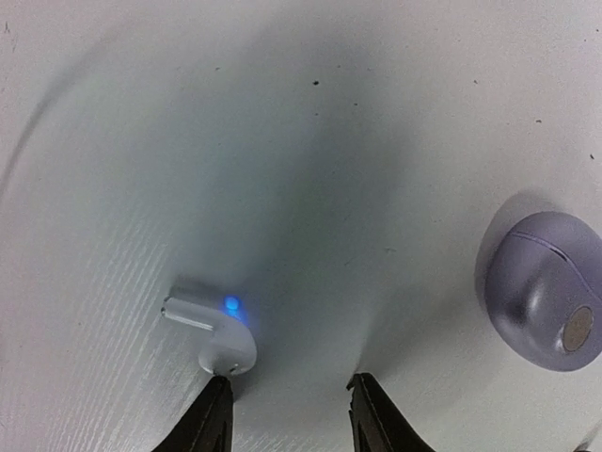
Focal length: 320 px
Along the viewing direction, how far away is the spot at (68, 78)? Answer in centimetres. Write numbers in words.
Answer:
Nine centimetres
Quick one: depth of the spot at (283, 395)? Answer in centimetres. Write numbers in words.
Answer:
Ten centimetres
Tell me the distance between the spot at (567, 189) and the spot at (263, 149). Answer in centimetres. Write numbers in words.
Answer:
Twelve centimetres
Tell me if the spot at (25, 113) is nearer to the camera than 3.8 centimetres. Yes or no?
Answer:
No
